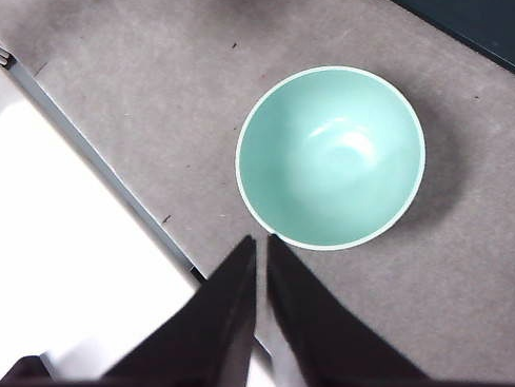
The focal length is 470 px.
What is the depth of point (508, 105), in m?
0.32
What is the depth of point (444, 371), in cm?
28.7
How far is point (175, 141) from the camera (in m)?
0.40
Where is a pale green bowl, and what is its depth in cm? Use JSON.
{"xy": [331, 153], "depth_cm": 35.2}
